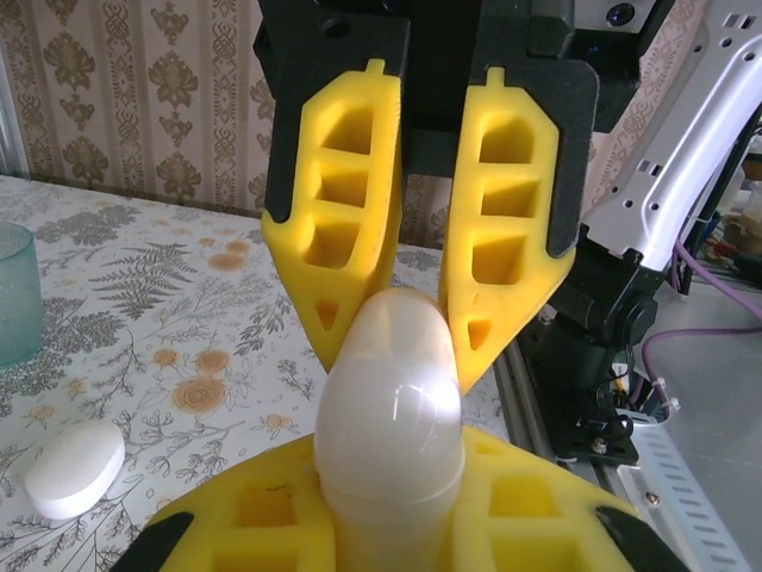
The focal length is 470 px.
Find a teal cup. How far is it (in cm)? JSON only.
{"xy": [19, 273], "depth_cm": 32.7}
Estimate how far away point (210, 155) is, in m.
0.68
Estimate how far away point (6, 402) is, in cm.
33.3
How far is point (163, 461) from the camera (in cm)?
31.4
